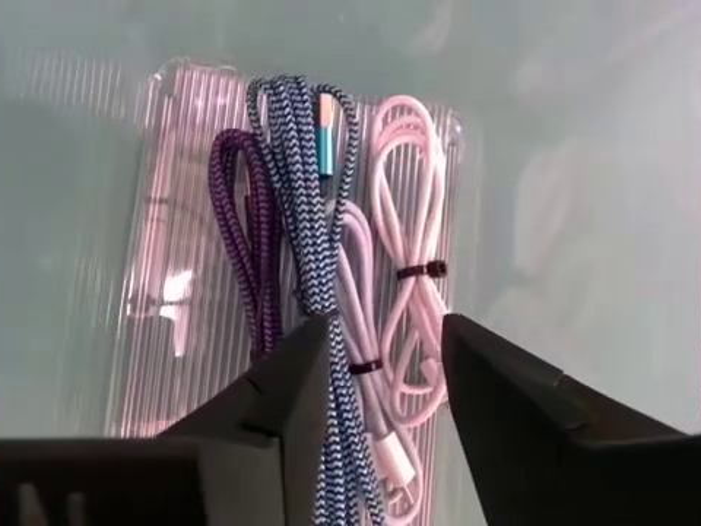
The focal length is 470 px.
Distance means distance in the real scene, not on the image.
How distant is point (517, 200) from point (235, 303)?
121mm

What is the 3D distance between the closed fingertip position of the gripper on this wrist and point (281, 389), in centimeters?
4.5

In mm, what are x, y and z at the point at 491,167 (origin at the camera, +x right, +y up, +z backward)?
(58, 39, -195)

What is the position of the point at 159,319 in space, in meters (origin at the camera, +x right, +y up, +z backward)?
(-0.065, -0.019, -0.163)

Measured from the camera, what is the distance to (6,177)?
6.12 inches

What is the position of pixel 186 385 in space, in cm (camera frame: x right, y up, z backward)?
(-5.6, -4.2, -16.3)

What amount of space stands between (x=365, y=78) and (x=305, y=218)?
0.074 meters

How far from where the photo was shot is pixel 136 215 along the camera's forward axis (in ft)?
0.534

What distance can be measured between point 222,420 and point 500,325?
0.500ft

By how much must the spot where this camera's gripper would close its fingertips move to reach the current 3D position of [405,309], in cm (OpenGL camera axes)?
(0.8, 0.2, -5.6)

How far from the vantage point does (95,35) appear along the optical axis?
0.162m

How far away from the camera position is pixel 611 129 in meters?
0.211

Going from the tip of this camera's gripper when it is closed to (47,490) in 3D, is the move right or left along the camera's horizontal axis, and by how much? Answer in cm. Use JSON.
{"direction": "left", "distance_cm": 3.3}

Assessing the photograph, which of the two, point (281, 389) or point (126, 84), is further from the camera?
point (126, 84)

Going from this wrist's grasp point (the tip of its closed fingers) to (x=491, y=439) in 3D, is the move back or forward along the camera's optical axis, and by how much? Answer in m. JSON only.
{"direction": "back", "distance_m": 0.029}

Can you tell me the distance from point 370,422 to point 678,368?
0.499 feet

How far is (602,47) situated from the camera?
21.2 centimetres

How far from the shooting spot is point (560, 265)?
200mm

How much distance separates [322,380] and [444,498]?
0.126 metres

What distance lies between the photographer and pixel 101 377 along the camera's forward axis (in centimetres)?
15.7

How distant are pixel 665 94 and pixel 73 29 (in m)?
0.250

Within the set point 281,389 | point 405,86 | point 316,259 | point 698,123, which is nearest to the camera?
point 281,389

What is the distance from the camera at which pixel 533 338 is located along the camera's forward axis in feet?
0.641

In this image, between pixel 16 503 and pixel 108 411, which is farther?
pixel 108 411

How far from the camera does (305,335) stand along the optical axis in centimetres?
9.1

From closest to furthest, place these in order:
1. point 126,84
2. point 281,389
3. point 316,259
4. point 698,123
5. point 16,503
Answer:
point 16,503 → point 281,389 → point 316,259 → point 126,84 → point 698,123

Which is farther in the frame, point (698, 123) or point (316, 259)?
point (698, 123)
